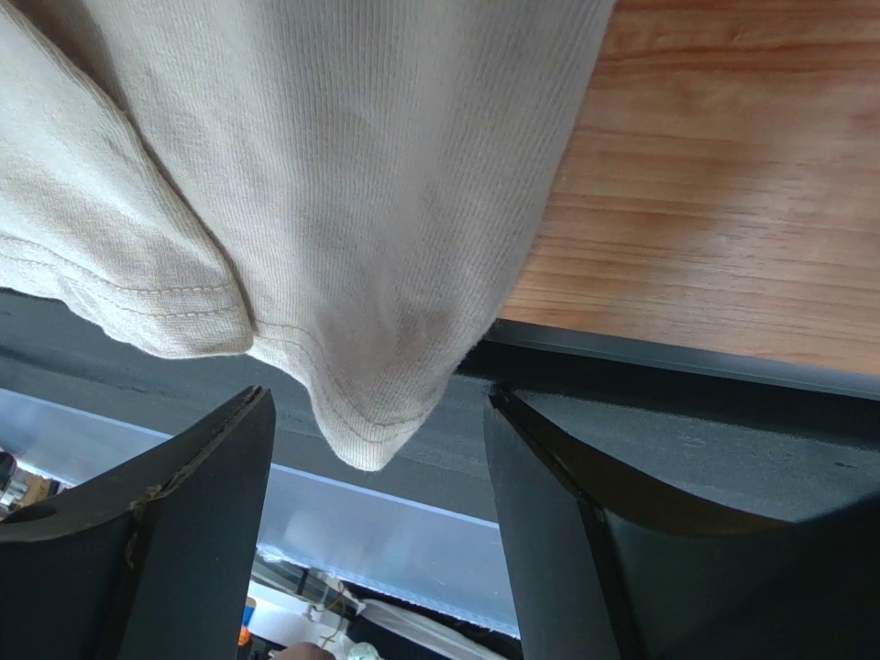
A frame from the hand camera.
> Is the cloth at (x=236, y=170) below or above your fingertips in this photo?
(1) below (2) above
2
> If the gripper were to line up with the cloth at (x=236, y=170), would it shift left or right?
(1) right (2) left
2
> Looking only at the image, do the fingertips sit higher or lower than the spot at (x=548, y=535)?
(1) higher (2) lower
1
